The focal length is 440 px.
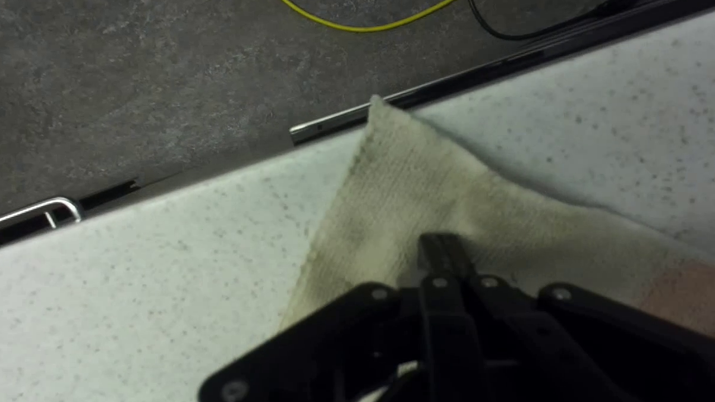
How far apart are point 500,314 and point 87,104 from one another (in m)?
1.250

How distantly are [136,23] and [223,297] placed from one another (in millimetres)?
1061

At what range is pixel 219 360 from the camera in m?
0.194

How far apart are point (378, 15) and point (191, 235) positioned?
0.892m

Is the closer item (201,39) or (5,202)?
(201,39)

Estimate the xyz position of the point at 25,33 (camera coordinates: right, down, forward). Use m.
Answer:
(-0.804, -0.406, 1.061)

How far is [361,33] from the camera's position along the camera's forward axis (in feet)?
3.189

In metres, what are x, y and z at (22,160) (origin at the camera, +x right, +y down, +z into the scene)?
(-0.894, -0.108, 1.163)

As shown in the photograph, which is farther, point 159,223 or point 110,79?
point 110,79

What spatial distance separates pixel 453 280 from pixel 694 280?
100 mm

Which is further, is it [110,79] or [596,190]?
[110,79]

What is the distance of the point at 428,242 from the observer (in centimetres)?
15.8

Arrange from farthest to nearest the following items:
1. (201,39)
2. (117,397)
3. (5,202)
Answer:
(5,202) → (201,39) → (117,397)

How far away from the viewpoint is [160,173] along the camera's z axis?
1.123 meters

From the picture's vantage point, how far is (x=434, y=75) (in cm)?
97.0

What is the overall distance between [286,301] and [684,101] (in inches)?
6.38

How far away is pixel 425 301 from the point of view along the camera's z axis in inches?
4.58

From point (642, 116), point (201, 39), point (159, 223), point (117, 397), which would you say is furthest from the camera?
point (201, 39)

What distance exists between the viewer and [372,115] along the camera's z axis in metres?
0.158

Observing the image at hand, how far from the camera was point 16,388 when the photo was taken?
0.693 feet

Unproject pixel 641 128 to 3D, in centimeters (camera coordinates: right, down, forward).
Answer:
(9.7, -2.5, 15.0)

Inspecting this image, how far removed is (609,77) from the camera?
0.480 feet

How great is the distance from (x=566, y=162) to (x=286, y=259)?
4.40 inches
